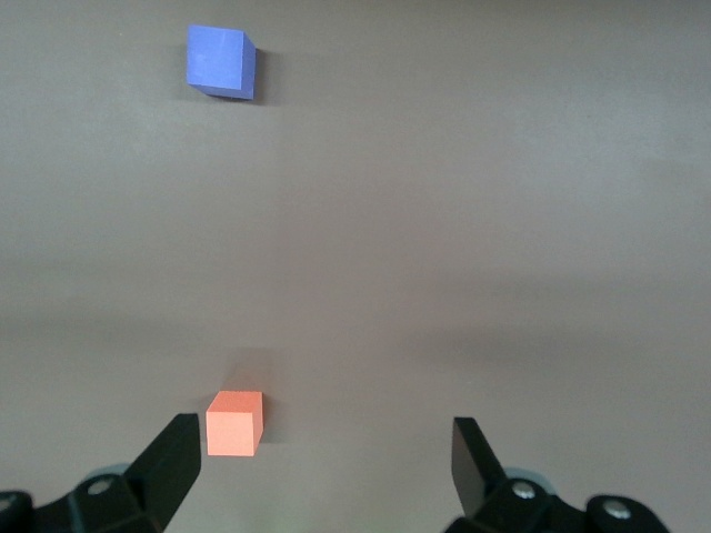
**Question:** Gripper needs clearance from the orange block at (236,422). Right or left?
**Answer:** Right

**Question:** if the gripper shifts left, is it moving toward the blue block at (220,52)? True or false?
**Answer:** True

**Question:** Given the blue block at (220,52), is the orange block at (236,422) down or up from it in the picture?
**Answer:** Down

